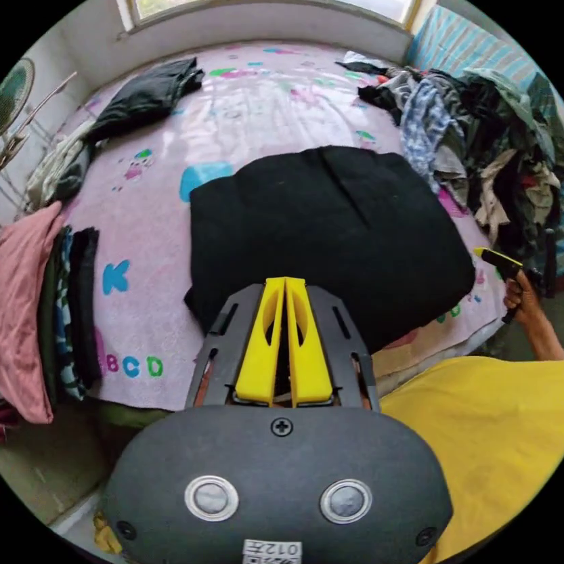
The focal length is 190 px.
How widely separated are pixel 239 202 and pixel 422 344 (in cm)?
50.7

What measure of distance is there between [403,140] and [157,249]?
0.88 metres

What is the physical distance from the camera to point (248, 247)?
28.6cm

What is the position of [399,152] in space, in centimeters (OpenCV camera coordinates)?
(42.5, -46.7, 51.2)

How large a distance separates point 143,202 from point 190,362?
42.6 cm

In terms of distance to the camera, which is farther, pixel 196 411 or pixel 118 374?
pixel 118 374

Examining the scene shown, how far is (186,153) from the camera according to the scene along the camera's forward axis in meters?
0.45

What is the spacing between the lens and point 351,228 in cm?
30.3

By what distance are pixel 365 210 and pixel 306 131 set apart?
0.40 meters

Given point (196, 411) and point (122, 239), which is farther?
point (122, 239)

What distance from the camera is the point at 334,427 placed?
4.6 centimetres

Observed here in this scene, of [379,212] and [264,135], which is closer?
[379,212]

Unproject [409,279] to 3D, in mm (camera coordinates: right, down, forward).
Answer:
(226, -5, 291)

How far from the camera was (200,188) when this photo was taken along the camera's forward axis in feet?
1.18

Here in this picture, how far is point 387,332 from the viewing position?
284 millimetres

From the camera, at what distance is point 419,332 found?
37.2cm

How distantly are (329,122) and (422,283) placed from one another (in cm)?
61.8

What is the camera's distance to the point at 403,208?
0.33 m

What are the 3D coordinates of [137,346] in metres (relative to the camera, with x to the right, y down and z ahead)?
(-0.312, 0.138, 0.323)

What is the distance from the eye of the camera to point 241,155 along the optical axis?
453 mm

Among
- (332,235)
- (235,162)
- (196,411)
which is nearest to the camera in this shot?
(196,411)

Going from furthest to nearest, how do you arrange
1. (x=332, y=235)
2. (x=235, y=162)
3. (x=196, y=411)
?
(x=235, y=162) → (x=332, y=235) → (x=196, y=411)

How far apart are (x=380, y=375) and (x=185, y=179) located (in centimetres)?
67.0
